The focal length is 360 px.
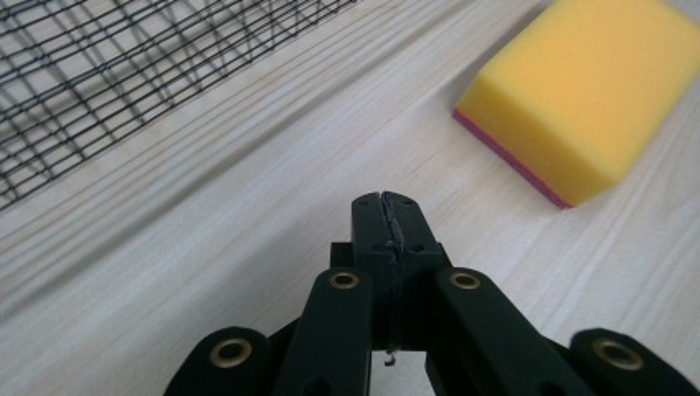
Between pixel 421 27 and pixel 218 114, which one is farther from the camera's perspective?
pixel 421 27

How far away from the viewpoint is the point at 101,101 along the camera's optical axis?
15.2 centimetres

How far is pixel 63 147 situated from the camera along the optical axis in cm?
14.4

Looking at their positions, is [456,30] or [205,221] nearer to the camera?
[205,221]

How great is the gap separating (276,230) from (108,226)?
0.063m

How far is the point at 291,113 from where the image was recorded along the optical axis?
0.162 metres

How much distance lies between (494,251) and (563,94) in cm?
7.1

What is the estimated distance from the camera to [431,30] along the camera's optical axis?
19.0 cm

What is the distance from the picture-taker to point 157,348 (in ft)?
0.407

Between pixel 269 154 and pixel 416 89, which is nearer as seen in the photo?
pixel 269 154

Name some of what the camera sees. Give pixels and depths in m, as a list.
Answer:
- sponge [585, 91]: 0.148 m

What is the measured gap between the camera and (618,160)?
138 mm

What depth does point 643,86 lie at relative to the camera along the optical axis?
154 millimetres

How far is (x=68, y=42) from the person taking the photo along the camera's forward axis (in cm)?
16.0

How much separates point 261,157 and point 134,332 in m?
0.080

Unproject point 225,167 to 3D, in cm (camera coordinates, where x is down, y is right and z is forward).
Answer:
(-1.3, -5.2, 14.9)

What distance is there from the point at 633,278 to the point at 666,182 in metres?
0.057

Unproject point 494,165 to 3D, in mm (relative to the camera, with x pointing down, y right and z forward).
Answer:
(-15, 67, 166)
